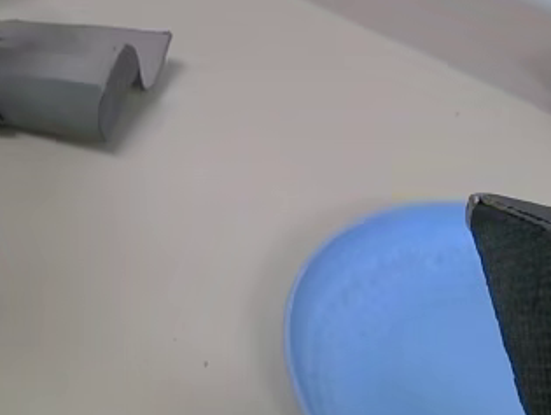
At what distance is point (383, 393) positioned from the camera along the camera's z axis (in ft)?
0.862

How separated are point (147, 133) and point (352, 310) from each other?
16.5cm

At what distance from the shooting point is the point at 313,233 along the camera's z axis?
1.109 ft

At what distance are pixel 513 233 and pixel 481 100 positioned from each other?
413 millimetres

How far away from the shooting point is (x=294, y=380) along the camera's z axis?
0.773 ft

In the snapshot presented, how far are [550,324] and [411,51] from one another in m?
0.475

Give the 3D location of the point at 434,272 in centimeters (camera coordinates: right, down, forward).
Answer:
(6.9, 2.8, 31.7)

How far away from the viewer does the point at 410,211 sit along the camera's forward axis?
1.056 feet

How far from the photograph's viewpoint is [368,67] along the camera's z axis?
1.643 feet

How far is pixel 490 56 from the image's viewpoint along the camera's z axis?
55.0cm

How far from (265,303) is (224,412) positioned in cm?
5.9

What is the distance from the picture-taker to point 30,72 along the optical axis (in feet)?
1.144

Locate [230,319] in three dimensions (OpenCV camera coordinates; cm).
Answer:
(-1.9, 4.5, 28.4)

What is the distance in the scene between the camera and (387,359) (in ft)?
0.904

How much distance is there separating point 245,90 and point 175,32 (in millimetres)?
94

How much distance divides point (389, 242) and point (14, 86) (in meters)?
0.205

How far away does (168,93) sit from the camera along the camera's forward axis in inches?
16.72

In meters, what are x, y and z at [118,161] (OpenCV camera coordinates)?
(-0.083, -0.025, 0.360)
